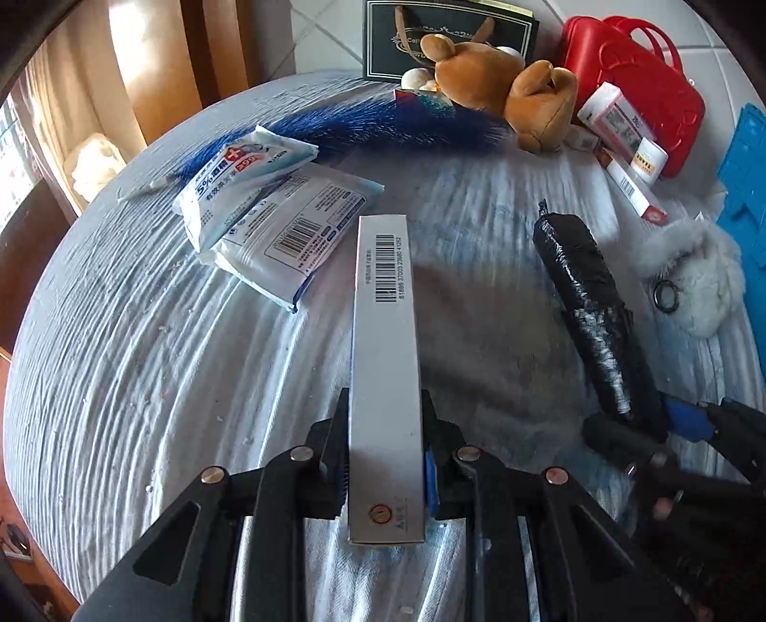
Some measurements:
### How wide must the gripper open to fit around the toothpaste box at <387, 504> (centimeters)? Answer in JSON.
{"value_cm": 2.3}

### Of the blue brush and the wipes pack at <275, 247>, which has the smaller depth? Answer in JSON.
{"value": "wipes pack"}

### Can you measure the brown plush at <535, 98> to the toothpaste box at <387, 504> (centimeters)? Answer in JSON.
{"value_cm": 34.9}

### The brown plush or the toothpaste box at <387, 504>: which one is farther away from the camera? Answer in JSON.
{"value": "brown plush"}

